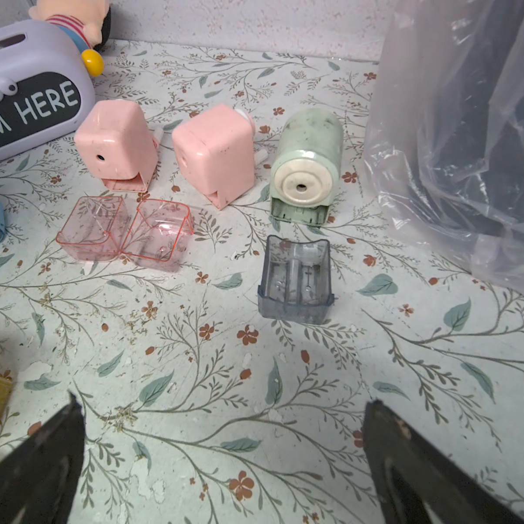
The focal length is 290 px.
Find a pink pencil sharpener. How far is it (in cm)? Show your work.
Pixel: (213, 140)
Edges: (198, 115), (243, 193)
Size in the image = √((243 − 198)² + (193 − 115)²) = 90 px
True size ≈ 8.6 cm
Distance = focal length × true size / size in the image = 290 × 8.6 / 90 = 27.7 cm
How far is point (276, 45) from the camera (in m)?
0.513
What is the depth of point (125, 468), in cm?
21.0
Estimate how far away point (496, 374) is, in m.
0.218
